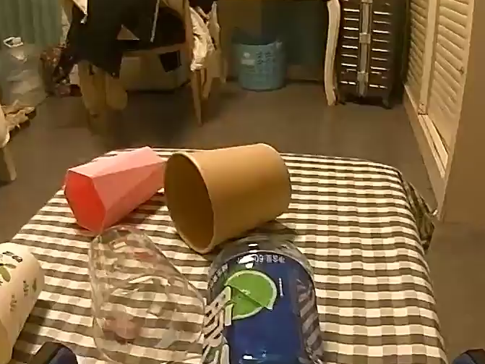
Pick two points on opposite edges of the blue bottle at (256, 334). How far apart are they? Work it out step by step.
Real span ≈ 6.4 cm
Endpoints: (202, 334), (320, 334)
Span in pixels = 320 - 202 = 118 px
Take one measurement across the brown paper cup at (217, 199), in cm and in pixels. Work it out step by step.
Real span ≈ 11.4 cm
Endpoints: (167, 205), (290, 191)
Span in pixels = √((290 - 167)² + (205 - 191)²) = 124 px
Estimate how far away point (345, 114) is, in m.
2.17
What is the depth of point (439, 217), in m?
1.33
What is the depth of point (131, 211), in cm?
43.9
